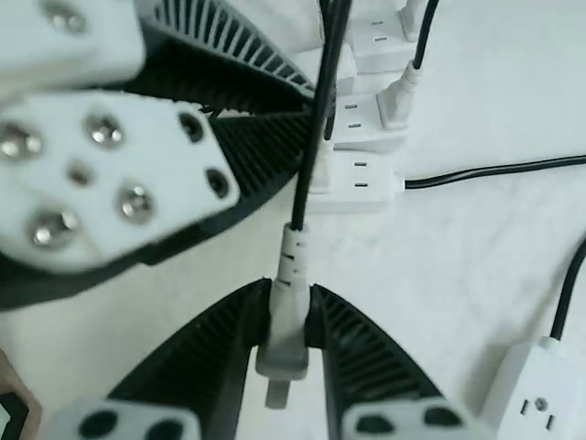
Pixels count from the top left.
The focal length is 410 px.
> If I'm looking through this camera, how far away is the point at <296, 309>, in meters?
Approximately 0.117 m
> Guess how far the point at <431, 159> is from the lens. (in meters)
Approximately 0.230 m
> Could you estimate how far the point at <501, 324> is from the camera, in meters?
Approximately 0.210 m
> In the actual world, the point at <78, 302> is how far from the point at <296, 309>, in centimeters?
Approximately 14.6 cm
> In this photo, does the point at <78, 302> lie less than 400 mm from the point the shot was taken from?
Yes
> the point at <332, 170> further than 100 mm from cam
Yes
